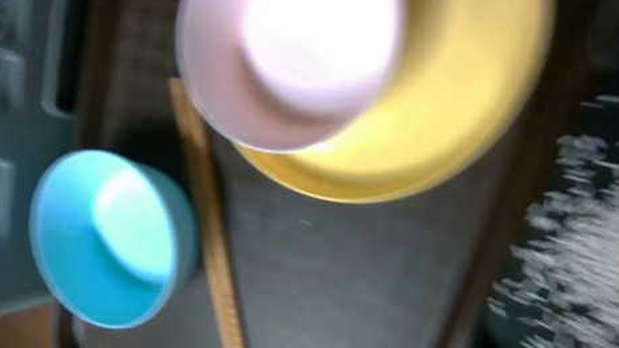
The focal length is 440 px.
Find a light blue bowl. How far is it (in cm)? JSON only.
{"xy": [111, 213], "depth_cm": 33.6}
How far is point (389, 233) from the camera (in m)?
0.27
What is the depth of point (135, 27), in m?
0.30
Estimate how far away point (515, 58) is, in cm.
21.6
